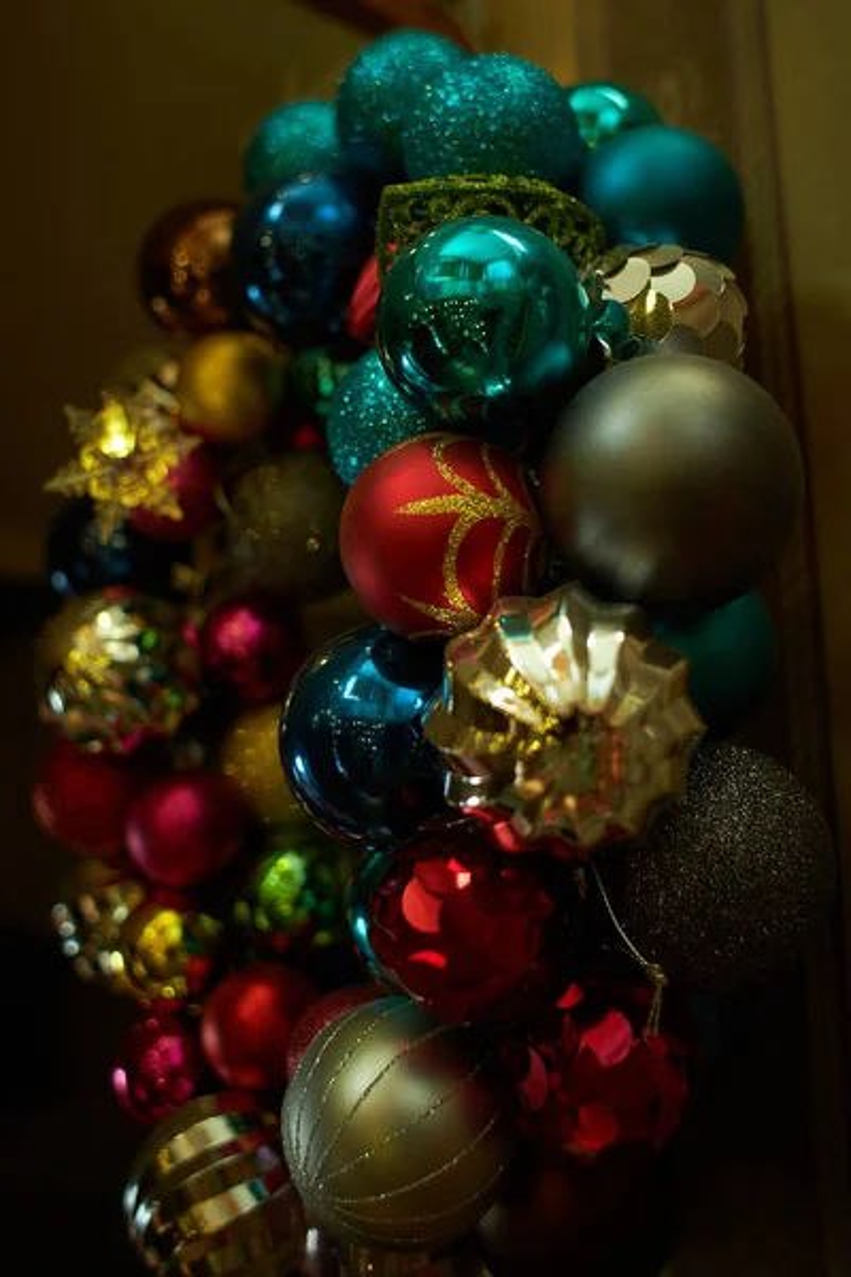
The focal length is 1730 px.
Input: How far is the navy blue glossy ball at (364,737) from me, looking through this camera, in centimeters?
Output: 48.2
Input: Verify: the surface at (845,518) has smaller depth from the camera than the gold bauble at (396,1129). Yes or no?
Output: no
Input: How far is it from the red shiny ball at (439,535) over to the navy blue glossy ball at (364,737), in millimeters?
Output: 63
